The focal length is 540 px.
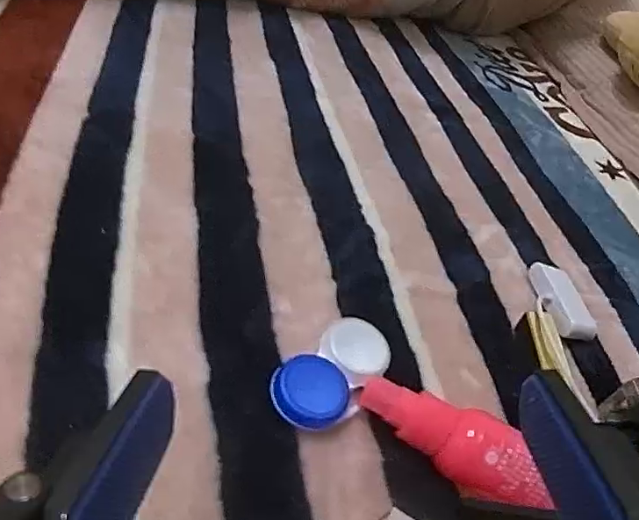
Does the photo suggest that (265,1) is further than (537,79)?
No

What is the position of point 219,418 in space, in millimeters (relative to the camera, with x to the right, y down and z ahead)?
(-39, 62, 200)

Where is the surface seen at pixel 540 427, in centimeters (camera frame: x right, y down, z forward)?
(4.6, 3.6, 10.4)

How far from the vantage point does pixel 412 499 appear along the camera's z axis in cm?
19.9

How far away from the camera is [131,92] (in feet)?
1.11

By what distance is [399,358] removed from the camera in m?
0.25

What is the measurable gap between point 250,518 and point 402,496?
6.2 centimetres

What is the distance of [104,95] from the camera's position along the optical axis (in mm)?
329

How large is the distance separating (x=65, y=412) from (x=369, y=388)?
12.1 cm

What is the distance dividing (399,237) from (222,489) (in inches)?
7.24

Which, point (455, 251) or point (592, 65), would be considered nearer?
point (455, 251)

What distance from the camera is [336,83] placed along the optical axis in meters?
0.44

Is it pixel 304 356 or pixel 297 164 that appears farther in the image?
pixel 297 164

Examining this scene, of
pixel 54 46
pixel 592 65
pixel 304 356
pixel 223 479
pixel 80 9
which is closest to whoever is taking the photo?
pixel 223 479

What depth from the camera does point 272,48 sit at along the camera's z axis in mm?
453

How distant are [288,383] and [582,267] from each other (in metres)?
0.25

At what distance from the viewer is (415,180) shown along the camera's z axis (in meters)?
0.36

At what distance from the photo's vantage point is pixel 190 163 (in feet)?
1.00

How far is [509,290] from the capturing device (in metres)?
0.31

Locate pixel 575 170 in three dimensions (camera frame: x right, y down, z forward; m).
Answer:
(0.240, -0.082, 0.460)

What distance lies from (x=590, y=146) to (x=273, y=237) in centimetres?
40.0

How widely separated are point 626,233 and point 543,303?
0.561ft

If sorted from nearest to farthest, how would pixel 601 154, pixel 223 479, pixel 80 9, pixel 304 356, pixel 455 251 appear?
pixel 223 479, pixel 304 356, pixel 455 251, pixel 80 9, pixel 601 154
